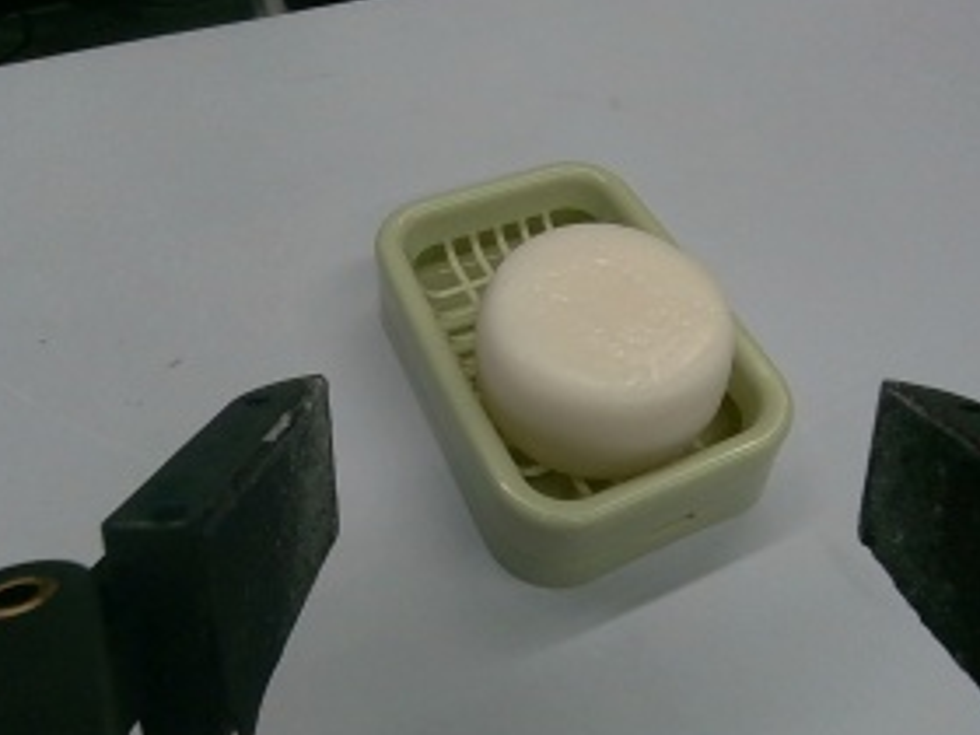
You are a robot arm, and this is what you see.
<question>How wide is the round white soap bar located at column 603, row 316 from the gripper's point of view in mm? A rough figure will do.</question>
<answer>approx. 62 mm</answer>
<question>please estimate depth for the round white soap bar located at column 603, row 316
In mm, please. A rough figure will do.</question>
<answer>approx. 187 mm</answer>
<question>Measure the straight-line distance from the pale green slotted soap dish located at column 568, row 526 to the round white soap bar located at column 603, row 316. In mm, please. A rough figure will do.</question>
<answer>approx. 52 mm</answer>
